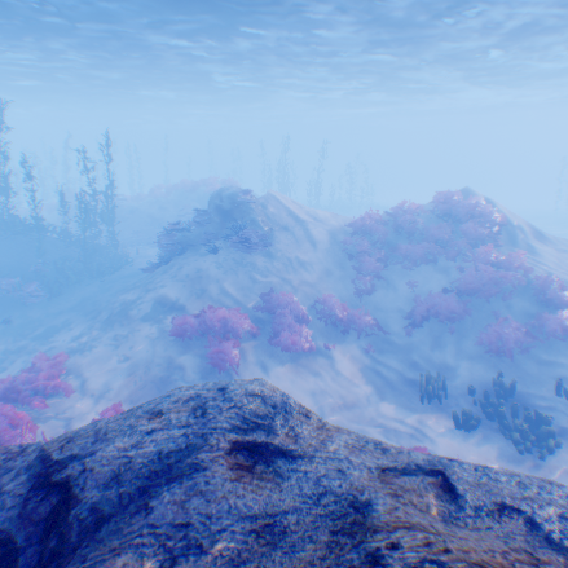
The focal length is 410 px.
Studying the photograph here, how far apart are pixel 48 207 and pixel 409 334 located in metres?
32.9

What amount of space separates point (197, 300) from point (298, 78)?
26444 mm

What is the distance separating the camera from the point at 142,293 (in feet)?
54.1

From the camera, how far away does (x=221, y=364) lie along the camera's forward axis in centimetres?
1221

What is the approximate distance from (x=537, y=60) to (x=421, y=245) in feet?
67.9

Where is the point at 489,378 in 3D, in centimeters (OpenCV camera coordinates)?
(627, 282, 1275)

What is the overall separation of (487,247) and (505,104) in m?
46.0

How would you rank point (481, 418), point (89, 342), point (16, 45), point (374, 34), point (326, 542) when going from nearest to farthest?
1. point (326, 542)
2. point (481, 418)
3. point (89, 342)
4. point (374, 34)
5. point (16, 45)

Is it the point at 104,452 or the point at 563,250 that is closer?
the point at 104,452

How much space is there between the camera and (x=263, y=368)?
12718 millimetres

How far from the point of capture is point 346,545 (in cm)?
340

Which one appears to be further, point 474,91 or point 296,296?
point 474,91

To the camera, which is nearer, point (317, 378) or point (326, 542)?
point (326, 542)

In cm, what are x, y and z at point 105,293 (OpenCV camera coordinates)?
(-810, 33, 1910)

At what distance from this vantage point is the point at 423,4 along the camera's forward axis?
17173 millimetres

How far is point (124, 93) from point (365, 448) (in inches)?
1863

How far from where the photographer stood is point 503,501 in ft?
13.6

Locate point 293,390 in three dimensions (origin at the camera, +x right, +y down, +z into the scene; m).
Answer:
(0.27, 3.02, 12.29)

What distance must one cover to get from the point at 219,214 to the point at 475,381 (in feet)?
40.3

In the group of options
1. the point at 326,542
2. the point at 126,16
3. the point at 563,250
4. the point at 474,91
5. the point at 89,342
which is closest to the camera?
the point at 326,542

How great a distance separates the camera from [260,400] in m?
4.94

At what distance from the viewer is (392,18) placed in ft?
62.4

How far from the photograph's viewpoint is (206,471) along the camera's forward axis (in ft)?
13.6
